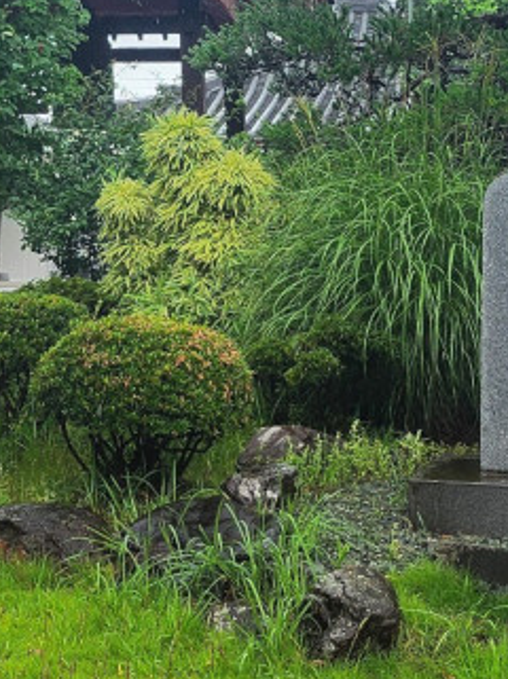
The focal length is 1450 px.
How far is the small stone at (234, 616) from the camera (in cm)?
506.6
